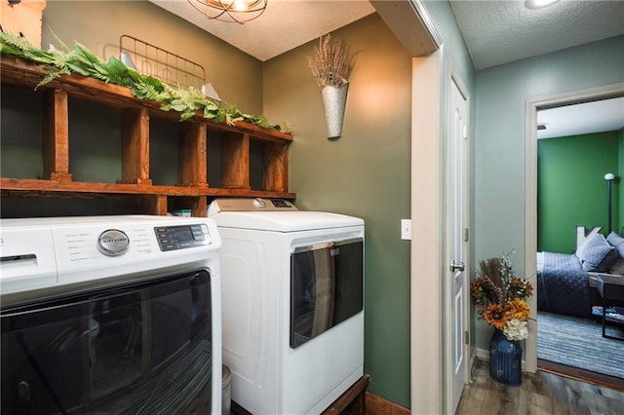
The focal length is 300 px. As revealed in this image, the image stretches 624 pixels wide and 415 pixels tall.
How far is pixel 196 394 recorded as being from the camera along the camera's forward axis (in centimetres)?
95

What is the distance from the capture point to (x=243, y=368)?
1465mm

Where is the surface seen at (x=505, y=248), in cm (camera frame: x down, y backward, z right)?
(34, -252, 160)

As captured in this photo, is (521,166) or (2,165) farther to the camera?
(521,166)

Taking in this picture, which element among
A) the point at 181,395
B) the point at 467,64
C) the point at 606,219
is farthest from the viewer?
the point at 606,219

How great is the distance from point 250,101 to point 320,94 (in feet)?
2.10

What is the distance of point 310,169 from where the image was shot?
221 centimetres

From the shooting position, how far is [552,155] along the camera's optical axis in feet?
18.2

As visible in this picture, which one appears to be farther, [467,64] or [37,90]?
[467,64]

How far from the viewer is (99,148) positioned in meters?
1.60

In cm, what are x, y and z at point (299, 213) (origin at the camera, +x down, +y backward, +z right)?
(4, -179, -7)

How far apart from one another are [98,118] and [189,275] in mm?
1201

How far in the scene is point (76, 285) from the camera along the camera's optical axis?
71cm

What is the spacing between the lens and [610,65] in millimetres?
2133

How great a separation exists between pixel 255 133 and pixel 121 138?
0.77 meters

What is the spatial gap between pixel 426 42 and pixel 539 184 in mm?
5634

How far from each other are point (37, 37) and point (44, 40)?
0.30ft

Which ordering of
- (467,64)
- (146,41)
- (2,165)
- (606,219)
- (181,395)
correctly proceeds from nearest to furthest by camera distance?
1. (181,395)
2. (2,165)
3. (146,41)
4. (467,64)
5. (606,219)

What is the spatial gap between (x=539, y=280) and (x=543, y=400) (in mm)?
1911

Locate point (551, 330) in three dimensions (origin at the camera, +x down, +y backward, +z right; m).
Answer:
(1.26, -3.10, 2.44)

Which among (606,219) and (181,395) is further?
(606,219)

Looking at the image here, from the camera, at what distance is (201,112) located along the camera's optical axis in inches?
66.1

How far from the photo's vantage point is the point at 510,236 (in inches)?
98.0
